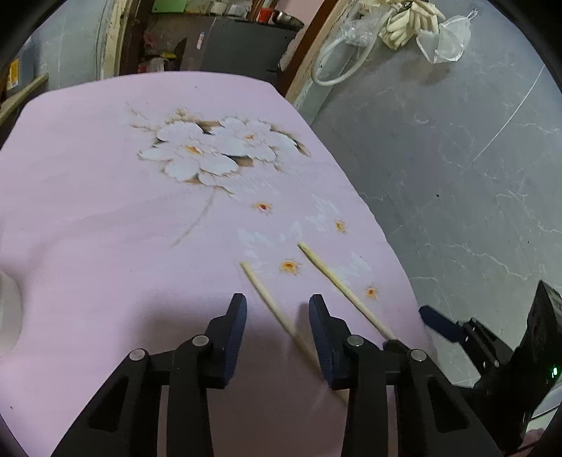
Q: Could you estimate how far pixel (215, 258) is from the camera (centimeters)? Format: JSON
A: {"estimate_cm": 13.1}
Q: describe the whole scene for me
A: A pink table surface with a floral print fills most of the view, with two thin pale sticks lying on it near black gripper fingers. To the right is a grey floor with whitish marks, and some off-white gloves are visible at the top. There is more household clutter in the background beyond the table.
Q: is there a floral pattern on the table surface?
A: Yes, there are flowers printed on it.
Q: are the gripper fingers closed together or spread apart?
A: Spread apart
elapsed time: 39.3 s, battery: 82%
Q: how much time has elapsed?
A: 39.3 s have elapsed.
